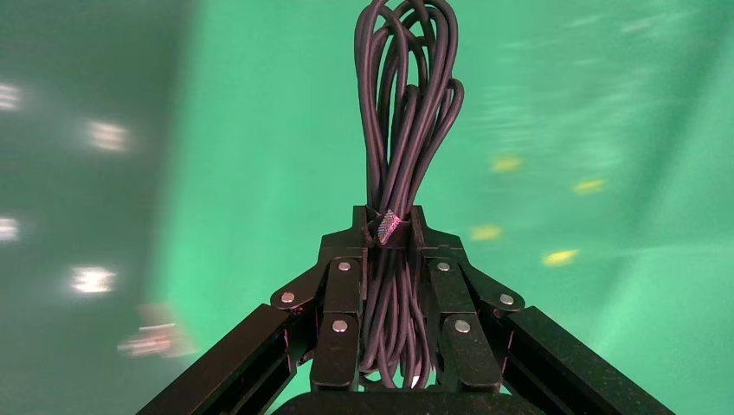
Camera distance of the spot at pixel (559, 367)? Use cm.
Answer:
It's about 8.5 cm away.
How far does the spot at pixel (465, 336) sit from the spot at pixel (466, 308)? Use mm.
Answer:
Straight line: 11 mm.
